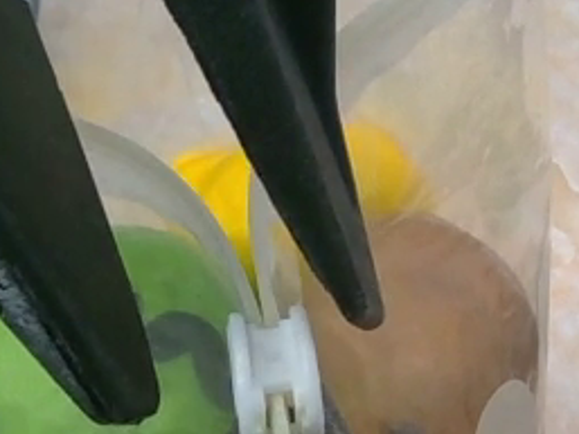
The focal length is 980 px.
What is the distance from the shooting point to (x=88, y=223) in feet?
0.40

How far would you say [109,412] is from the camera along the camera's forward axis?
0.11 m

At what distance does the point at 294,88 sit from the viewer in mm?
103

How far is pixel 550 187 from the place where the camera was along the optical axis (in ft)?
1.47

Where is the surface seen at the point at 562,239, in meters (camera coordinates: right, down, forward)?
(0.121, 0.010, 0.429)

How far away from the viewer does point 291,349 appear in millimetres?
124

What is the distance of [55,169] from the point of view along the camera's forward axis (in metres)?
0.12

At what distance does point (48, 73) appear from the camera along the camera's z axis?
0.428 ft

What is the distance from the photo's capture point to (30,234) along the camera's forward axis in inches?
4.08

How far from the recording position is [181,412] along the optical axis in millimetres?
190
